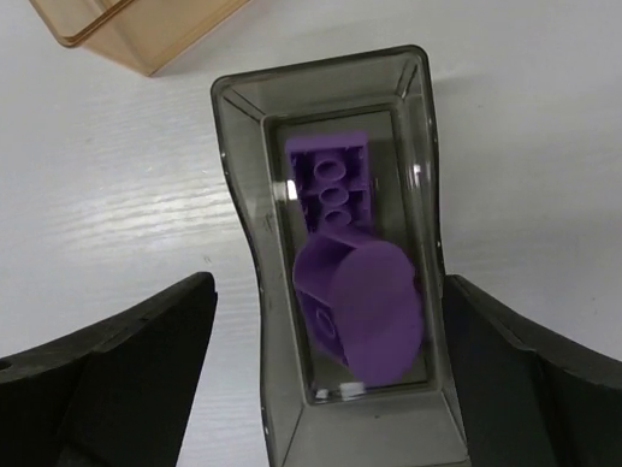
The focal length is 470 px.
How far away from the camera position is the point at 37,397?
2.73 inches

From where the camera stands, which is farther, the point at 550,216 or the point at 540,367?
the point at 550,216

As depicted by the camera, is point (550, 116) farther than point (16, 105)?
No

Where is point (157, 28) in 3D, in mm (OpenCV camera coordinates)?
(-66, -88, 205)

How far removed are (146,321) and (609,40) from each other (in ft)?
0.784

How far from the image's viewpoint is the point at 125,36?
0.640ft

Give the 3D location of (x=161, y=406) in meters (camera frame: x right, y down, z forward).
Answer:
(-0.034, 0.040, 0.112)

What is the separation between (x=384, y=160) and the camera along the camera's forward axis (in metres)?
0.232

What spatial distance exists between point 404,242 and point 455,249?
2.6cm

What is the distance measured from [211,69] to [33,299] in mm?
154

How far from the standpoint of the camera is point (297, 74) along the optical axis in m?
0.174

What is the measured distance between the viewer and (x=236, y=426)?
0.253 meters

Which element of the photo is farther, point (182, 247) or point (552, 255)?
point (182, 247)

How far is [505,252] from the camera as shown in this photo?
229 mm

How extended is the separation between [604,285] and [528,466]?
0.183m

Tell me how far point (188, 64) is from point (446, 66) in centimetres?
13.0

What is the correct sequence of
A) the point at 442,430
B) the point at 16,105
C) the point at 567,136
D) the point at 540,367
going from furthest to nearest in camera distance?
the point at 16,105, the point at 567,136, the point at 442,430, the point at 540,367

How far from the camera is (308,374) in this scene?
0.246m

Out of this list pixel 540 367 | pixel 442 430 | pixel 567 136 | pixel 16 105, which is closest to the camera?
pixel 540 367

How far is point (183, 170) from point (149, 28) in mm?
70

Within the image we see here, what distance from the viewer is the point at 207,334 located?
14.8 centimetres

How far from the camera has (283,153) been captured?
238 millimetres

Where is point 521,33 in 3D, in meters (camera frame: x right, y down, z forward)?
(0.102, -0.098, 0.220)
